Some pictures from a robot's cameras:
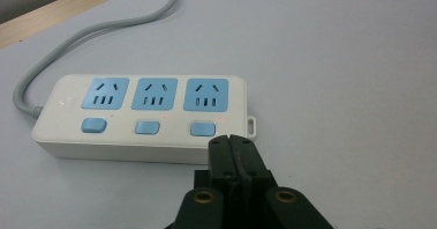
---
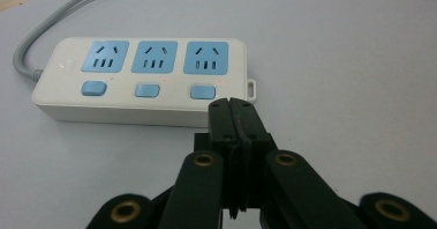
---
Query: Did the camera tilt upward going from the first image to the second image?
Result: no
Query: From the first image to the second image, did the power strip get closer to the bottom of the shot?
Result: no
